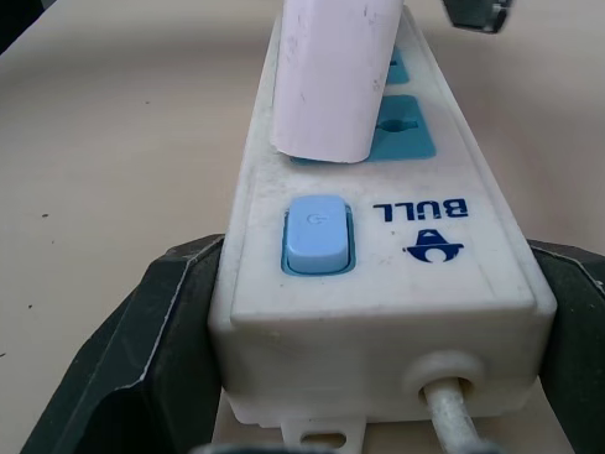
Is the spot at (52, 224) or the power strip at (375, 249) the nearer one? the power strip at (375, 249)
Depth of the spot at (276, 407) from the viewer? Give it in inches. 3 inches
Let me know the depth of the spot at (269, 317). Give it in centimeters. 8 centimeters
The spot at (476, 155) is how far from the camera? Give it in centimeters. 11 centimeters
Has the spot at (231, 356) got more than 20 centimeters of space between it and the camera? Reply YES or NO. NO
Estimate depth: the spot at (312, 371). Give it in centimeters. 8 centimeters
